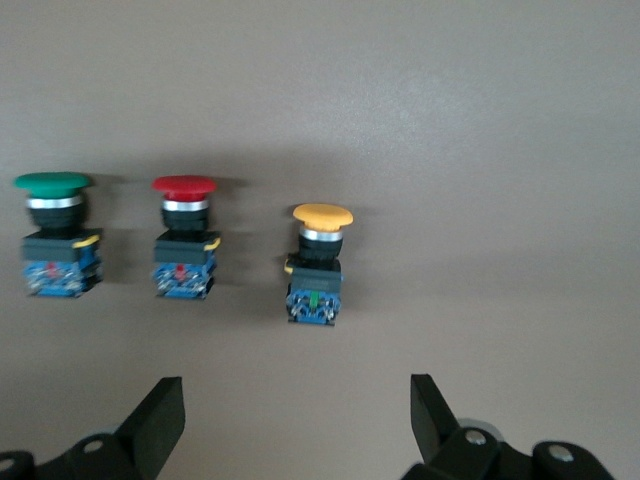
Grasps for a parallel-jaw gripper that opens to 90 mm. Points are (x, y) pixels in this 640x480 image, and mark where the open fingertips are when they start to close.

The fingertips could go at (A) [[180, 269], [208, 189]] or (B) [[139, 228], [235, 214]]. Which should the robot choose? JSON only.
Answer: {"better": "B", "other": "too_narrow"}

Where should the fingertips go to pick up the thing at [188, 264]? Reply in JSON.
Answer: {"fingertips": [[150, 231], [236, 238]]}

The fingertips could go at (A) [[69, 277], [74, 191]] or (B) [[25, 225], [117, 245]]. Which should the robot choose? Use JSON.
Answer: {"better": "B", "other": "too_narrow"}

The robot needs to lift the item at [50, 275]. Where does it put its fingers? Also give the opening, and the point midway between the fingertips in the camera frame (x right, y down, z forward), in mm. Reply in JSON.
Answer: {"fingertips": [[27, 227], [114, 236]], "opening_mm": 58, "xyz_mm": [-172, -7, 263]}

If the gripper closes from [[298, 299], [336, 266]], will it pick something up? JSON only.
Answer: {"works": false, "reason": "too_narrow"}

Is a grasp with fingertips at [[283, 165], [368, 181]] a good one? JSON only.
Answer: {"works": false, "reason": "misses"}

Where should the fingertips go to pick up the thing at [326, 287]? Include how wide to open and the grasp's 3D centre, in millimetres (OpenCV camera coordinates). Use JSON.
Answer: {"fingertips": [[273, 254], [355, 264]], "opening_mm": 58, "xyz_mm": [-6, 13, 275]}

